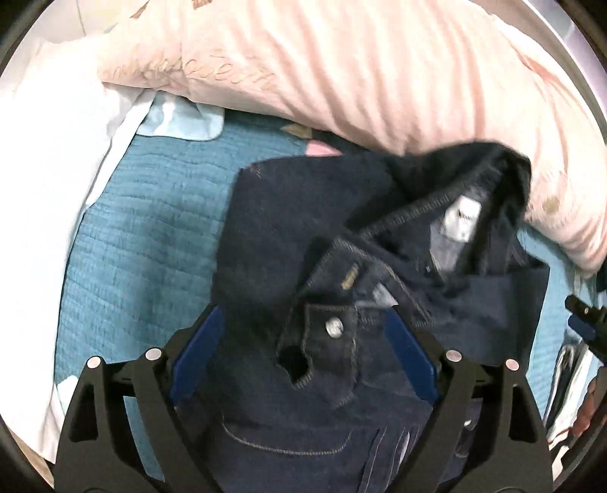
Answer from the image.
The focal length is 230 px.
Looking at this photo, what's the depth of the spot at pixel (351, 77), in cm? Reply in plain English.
The spot at pixel (351, 77) appears at a camera distance of 14.7 centimeters.
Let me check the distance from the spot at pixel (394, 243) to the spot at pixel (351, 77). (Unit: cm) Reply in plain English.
The segment joining the spot at pixel (394, 243) and the spot at pixel (351, 77) has a length of 14.0 centimeters.
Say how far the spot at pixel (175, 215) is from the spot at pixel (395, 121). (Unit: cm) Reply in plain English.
Straight-line distance, the spot at pixel (175, 215) to the spot at pixel (395, 121): 22.2 centimeters.
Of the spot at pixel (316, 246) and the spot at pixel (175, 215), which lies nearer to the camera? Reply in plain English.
Looking at the spot at pixel (316, 246) and the spot at pixel (175, 215), what sits nearer the lens is the spot at pixel (316, 246).
